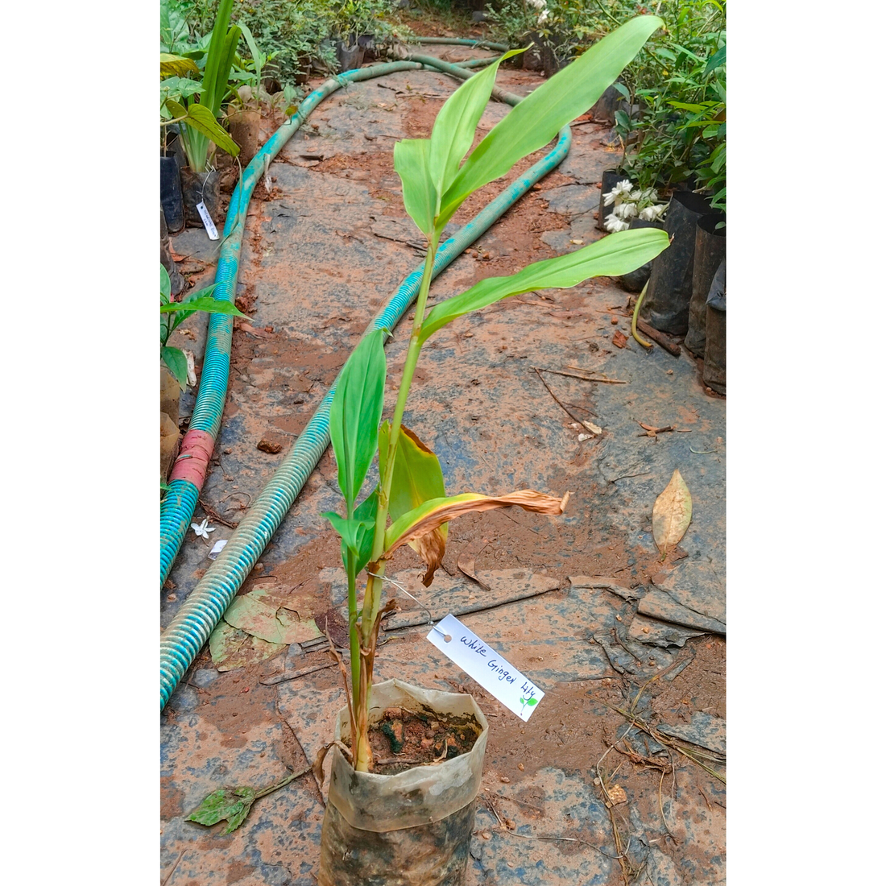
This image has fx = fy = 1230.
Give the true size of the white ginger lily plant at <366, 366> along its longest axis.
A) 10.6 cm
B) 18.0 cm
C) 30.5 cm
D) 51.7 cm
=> D
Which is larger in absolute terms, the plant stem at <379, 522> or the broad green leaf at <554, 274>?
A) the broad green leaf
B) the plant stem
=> B
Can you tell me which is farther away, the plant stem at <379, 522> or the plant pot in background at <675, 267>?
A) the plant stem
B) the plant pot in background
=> B
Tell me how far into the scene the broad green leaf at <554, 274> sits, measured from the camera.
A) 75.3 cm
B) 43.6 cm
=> A
